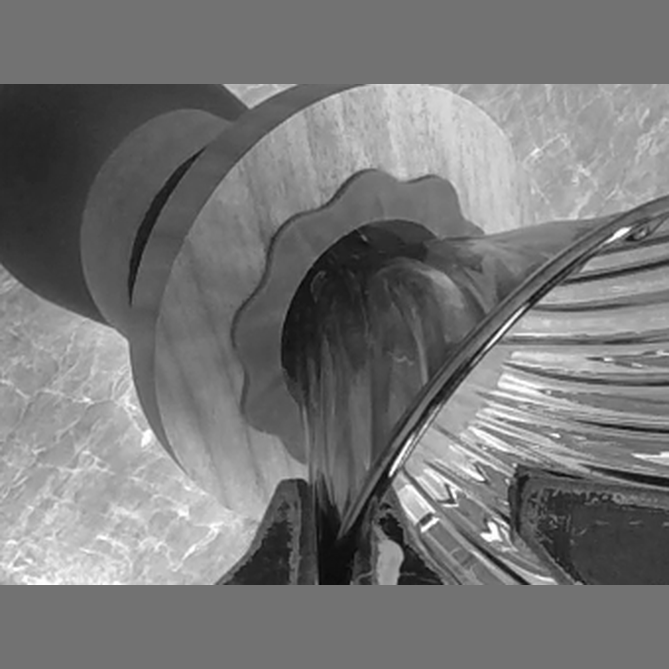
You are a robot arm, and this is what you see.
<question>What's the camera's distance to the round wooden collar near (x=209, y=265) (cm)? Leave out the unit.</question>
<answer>15.6</answer>
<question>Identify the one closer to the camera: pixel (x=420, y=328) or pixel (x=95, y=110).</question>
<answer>pixel (x=420, y=328)</answer>
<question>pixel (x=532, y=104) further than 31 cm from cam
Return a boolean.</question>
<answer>true</answer>
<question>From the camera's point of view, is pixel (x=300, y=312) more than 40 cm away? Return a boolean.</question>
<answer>false</answer>
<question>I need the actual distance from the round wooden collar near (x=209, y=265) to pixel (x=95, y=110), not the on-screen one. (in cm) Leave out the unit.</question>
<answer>10.3</answer>
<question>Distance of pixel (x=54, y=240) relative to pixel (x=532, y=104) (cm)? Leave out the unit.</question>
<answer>24.2</answer>
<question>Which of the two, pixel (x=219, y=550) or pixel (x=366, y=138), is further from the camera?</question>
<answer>pixel (x=219, y=550)</answer>
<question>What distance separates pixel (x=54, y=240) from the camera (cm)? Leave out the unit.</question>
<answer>23.1</answer>
